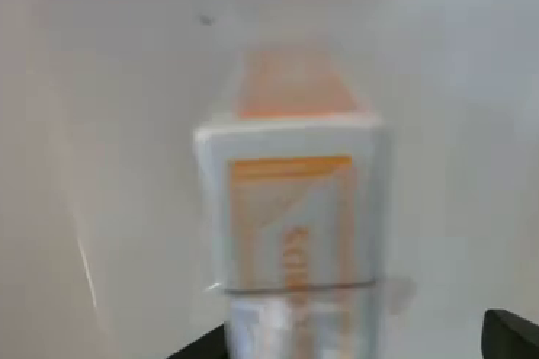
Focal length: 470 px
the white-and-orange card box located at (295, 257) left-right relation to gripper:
left
